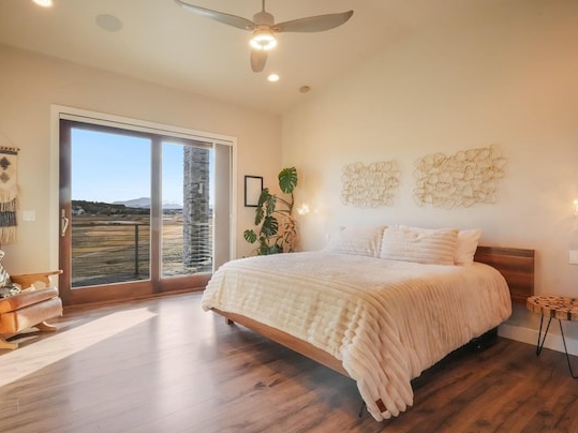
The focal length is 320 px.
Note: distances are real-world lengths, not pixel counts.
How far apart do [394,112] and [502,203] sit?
5.63 feet

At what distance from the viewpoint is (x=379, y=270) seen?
103 inches

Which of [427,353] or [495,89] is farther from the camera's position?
[495,89]

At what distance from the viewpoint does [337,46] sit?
408cm

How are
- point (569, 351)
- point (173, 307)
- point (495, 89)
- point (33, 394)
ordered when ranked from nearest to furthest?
1. point (33, 394)
2. point (569, 351)
3. point (495, 89)
4. point (173, 307)

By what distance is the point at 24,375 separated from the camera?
2.17 m

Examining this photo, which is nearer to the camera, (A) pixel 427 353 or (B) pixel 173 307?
(A) pixel 427 353

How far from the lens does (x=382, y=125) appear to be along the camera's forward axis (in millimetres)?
4303

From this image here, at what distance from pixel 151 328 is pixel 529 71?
4401 millimetres

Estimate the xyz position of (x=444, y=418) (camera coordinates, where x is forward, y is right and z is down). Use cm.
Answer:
(182, 88, 114)

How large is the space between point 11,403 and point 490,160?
4.35 meters

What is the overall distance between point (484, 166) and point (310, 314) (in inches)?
99.5

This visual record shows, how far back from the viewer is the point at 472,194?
3.45 meters

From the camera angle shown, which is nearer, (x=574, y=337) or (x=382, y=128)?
(x=574, y=337)

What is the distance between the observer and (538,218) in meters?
3.02

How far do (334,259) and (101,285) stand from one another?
9.87ft

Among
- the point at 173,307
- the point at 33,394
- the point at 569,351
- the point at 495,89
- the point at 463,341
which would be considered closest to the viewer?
the point at 33,394

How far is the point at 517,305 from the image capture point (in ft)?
10.3

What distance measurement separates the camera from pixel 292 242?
5.51 metres

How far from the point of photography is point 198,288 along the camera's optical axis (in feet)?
15.8

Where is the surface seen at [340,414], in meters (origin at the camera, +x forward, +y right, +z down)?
(1.84, 0.29, 1.14)

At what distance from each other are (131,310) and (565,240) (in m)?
4.48

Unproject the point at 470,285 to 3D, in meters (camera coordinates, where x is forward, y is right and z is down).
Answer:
(2.58, 1.44, 0.55)
